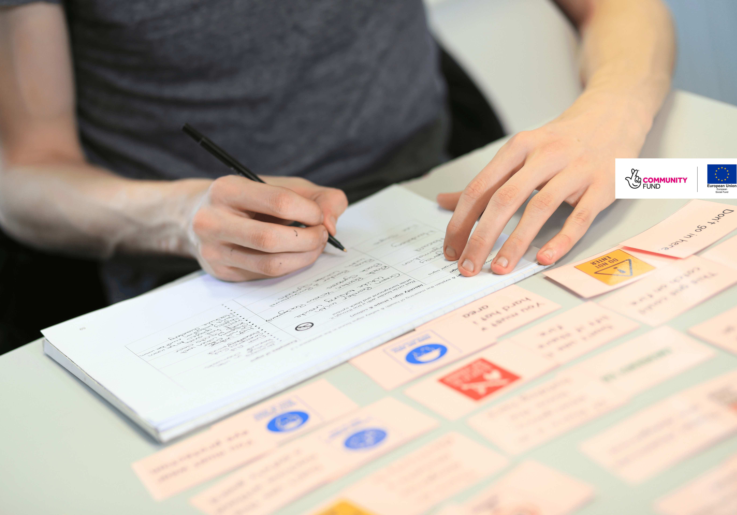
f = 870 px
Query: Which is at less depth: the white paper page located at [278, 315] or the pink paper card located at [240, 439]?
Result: The pink paper card
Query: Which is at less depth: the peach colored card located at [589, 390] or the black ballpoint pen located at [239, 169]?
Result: The peach colored card
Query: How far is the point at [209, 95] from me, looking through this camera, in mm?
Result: About 749 millimeters
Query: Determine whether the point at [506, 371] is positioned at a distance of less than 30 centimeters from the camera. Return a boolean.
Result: False
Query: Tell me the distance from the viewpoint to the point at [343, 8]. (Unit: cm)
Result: About 76.9 centimeters
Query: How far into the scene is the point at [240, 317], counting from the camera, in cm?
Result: About 54.2 centimeters
